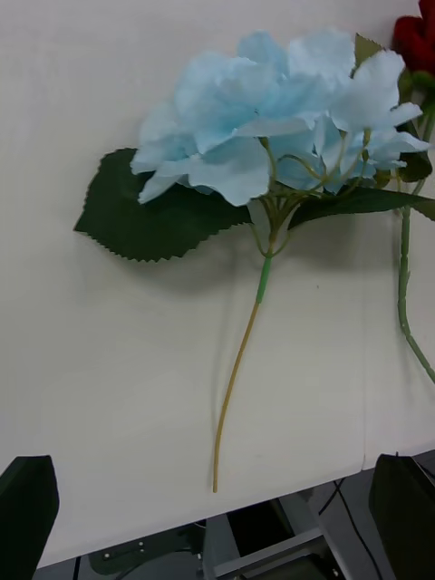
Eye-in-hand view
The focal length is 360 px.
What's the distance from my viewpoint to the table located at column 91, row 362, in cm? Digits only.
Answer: 22.4
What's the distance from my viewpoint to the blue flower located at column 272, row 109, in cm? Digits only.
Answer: 16.6
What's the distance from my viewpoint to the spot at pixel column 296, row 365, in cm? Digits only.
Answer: 26.9
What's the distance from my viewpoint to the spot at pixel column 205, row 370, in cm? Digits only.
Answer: 24.8
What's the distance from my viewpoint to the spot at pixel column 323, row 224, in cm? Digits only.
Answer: 26.2
